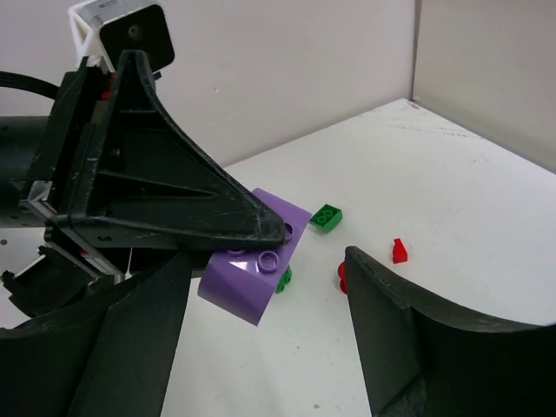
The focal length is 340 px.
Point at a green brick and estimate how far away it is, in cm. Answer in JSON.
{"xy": [327, 217], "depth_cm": 54.4}
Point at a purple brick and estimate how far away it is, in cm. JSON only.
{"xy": [240, 280], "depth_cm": 14.8}
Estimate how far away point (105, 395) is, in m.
0.076
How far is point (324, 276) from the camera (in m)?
0.487
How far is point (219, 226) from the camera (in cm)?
14.5
